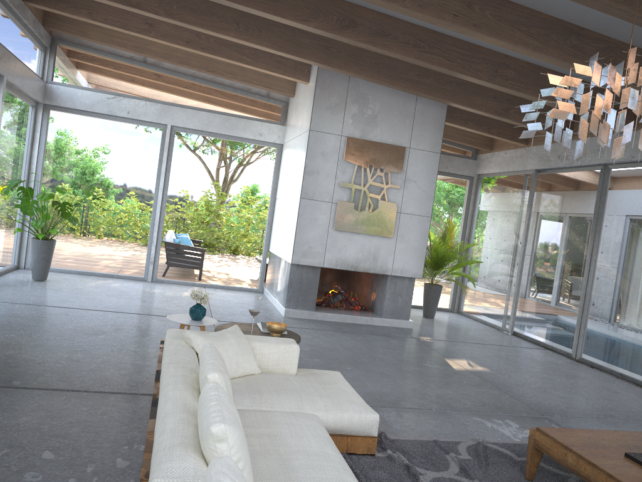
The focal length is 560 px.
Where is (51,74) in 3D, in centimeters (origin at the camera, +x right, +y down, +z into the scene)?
(-432, -266, 892)

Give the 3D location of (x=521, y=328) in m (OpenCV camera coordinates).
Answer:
(3.27, 1.43, 9.07)

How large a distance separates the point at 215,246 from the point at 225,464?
820 centimetres

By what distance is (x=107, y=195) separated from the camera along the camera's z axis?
929cm

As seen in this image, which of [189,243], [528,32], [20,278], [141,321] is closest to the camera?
[528,32]

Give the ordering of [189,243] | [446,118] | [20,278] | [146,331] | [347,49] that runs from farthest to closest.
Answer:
[189,243], [446,118], [20,278], [347,49], [146,331]

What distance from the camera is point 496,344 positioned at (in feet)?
26.6

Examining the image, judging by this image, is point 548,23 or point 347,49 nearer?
point 548,23

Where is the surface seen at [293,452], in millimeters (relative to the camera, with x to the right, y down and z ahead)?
(-131, 1020, 2680)

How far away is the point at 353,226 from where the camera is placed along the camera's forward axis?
26.5ft

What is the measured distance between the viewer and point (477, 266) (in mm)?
10458

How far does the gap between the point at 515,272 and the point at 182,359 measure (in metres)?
7.25

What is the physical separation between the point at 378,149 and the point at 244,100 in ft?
9.64

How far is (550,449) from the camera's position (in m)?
3.30

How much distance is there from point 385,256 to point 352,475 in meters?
5.80

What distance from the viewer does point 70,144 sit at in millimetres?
9098

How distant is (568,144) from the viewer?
2850 mm

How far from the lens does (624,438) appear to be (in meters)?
3.50

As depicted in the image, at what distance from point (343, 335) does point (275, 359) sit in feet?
10.6

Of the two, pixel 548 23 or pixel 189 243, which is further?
pixel 189 243

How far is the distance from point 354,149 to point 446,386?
3.82 meters

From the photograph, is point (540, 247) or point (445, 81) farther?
point (540, 247)

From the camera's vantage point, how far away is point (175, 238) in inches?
378
